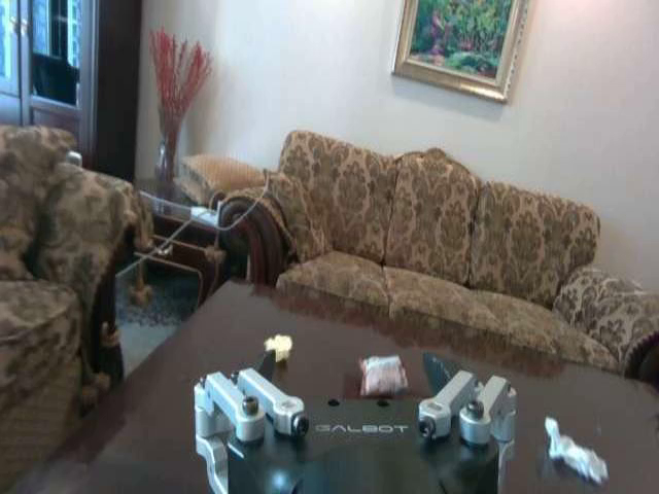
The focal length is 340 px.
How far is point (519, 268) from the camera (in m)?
2.045
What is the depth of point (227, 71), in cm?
239.3
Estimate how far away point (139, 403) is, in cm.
53.7
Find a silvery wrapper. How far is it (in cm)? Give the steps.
Position in the image: (381, 376)
Edge pixels: (362, 377), (406, 375)
Apparent size = √((406 − 362)² + (377 − 375)²) = 44 px
Physical size ≈ 9.8 cm
Depth = focal length × physical size ÷ apparent size = 340 × 9.8 ÷ 44 = 75.7 cm
